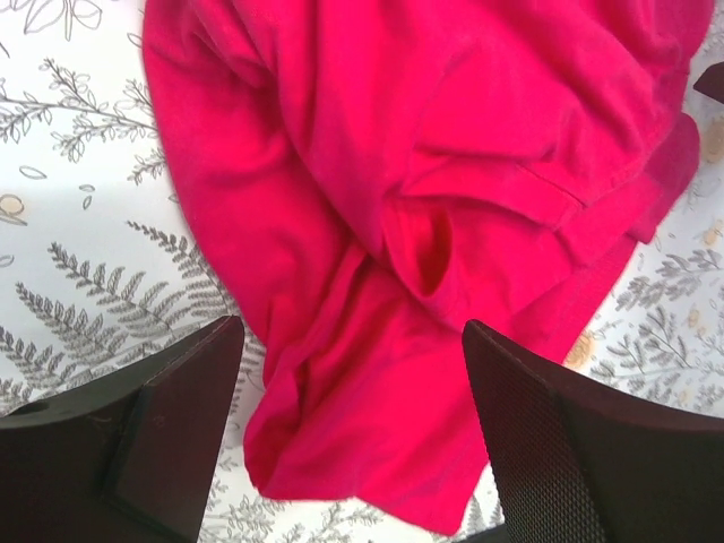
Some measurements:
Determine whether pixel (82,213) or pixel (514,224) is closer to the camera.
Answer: pixel (82,213)
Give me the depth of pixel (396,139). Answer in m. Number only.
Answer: 0.148
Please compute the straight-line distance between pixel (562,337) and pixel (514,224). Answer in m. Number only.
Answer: 0.092
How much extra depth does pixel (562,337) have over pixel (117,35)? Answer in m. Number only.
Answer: 0.110
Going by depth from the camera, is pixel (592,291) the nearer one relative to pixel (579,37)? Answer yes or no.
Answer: no
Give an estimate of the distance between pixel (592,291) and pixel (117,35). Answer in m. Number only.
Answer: 0.275
